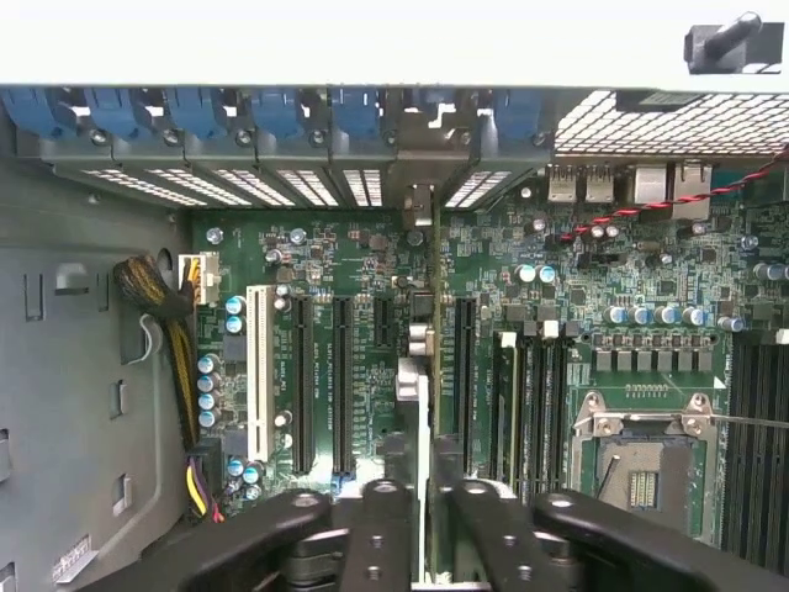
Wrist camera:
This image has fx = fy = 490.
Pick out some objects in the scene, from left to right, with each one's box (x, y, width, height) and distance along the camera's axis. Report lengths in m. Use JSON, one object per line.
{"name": "blue plastic clip", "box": [0, 88, 78, 51], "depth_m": 0.121}
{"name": "blue plastic clip", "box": [85, 88, 68, 53], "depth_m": 0.121}
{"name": "black cable bundle", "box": [113, 255, 87, 195], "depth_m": 0.177}
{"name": "blue plastic clip", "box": [165, 88, 63, 51], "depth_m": 0.121}
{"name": "green motherboard", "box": [192, 183, 597, 362], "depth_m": 0.243}
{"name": "blue capacitor", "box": [197, 393, 19, 18], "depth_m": 0.241}
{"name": "blue capacitor", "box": [197, 354, 24, 21], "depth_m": 0.241}
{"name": "blue capacitor", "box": [226, 316, 18, 18], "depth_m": 0.239}
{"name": "blue capacitor", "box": [226, 296, 19, 20], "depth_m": 0.239}
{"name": "blue capacitor", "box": [227, 459, 17, 18], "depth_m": 0.243}
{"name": "white expansion slot", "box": [247, 286, 28, 176], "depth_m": 0.232}
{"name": "blue plastic clip", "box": [251, 88, 54, 51], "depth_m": 0.121}
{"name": "black memory slot", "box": [292, 296, 24, 179], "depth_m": 0.247}
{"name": "blue plastic clip", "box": [330, 88, 50, 50], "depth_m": 0.121}
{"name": "black memory slot", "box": [332, 297, 23, 178], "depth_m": 0.244}
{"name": "black expansion slot", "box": [374, 296, 20, 52], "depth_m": 0.243}
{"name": "black memory slot", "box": [454, 298, 23, 177], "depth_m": 0.240}
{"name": "blue plastic clip", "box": [493, 90, 48, 51], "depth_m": 0.121}
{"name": "black memory slot", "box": [546, 338, 22, 153], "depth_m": 0.244}
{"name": "black memory slot", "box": [722, 335, 67, 240], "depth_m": 0.252}

